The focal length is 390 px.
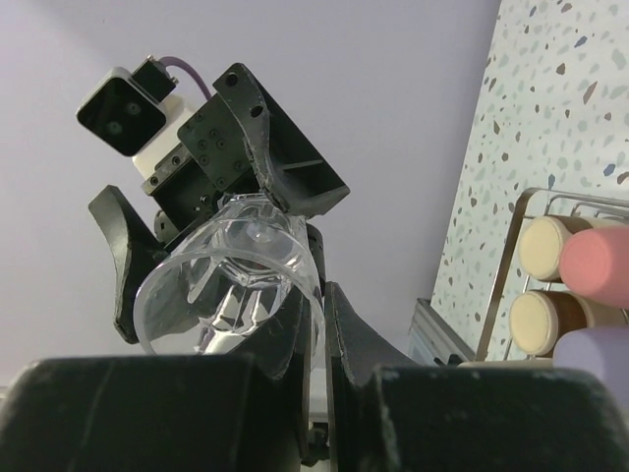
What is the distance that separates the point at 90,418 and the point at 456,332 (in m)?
0.767

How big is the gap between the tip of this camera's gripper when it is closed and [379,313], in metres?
0.770

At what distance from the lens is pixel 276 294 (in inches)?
6.21

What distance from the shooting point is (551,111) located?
0.543m

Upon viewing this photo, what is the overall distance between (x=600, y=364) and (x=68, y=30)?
867 millimetres

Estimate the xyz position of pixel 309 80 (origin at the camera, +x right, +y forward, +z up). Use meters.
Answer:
(-0.025, 0.727, 0.305)

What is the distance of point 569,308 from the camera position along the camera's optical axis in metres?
0.369

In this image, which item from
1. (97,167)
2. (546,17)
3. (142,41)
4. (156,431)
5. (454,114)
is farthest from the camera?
(454,114)

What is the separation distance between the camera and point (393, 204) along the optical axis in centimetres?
82.0

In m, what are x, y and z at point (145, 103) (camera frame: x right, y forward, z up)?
(-0.113, 0.247, 0.089)

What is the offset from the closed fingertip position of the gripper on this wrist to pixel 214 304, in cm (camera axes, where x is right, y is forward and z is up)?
(-4.3, 1.0, -0.8)

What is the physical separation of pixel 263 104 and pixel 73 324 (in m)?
0.816

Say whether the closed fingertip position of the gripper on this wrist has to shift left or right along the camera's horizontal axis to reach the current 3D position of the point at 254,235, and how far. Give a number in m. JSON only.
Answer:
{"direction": "left", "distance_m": 0.023}

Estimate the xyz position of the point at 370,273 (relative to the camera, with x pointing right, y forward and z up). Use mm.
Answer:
(106, 861, -71)

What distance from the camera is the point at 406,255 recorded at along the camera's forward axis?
0.859m

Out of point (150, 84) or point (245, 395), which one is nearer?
point (245, 395)

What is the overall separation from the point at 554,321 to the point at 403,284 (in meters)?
0.519

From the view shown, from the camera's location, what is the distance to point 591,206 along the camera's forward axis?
0.444 metres

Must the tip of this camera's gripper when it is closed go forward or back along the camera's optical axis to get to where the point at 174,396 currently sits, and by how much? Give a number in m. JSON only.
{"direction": "back", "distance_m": 0.118}

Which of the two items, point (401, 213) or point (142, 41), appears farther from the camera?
point (401, 213)

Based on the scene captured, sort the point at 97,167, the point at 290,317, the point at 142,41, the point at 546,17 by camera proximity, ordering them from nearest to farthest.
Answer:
the point at 290,317 → the point at 546,17 → the point at 142,41 → the point at 97,167

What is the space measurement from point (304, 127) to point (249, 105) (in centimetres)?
56.5

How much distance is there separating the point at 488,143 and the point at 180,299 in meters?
0.680

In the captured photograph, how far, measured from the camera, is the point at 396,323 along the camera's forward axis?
2.973 ft

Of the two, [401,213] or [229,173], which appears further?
[401,213]

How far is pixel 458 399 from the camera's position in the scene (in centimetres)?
3.1

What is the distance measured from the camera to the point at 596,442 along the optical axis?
0.029 metres
